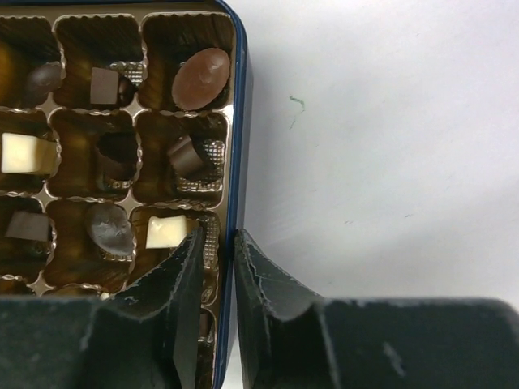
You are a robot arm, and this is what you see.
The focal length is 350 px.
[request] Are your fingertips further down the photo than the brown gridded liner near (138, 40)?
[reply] yes
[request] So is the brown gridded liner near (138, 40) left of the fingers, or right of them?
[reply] left
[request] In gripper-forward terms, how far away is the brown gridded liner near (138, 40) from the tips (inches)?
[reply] 3.3
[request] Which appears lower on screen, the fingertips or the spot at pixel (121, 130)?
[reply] the fingertips
